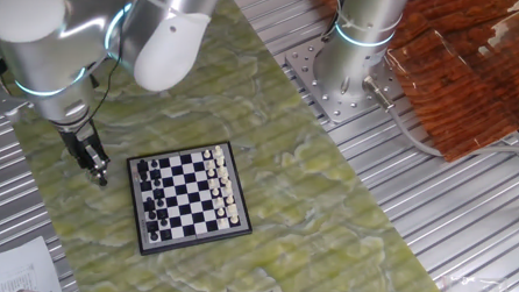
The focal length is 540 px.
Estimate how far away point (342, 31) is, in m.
1.090
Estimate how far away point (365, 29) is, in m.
1.046
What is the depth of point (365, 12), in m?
1.010
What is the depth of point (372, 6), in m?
0.993
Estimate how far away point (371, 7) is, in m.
0.996
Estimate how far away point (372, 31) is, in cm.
104.8
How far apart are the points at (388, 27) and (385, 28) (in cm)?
0.5
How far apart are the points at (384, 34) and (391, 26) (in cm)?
2.1
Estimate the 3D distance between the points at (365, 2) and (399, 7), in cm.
6.9
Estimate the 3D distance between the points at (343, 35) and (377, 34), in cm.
6.9
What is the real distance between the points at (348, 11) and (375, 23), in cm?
5.7
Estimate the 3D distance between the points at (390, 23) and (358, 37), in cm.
6.5
